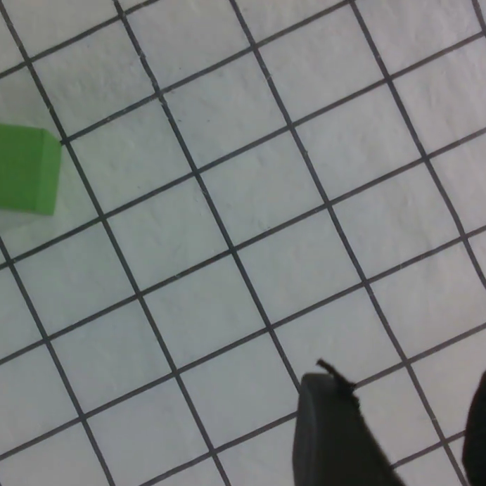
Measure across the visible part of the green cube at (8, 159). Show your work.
True span ≈ 3.5 cm
Endpoints: (3, 209), (13, 124)
Apparent span = √((13 - 3)² + (209 - 124)²) = 86 px
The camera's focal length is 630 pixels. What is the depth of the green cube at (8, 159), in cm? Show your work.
Distance from the camera = focal length · true span / apparent span = 630 · 3.5 / 86 = 25.6 cm
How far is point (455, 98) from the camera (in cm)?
29.3
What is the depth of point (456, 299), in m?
0.288
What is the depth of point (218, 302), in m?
0.291
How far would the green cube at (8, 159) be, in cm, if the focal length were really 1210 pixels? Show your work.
Distance from the camera = focal length · true span / apparent span = 1210 · 3.5 / 86 = 49.2 cm
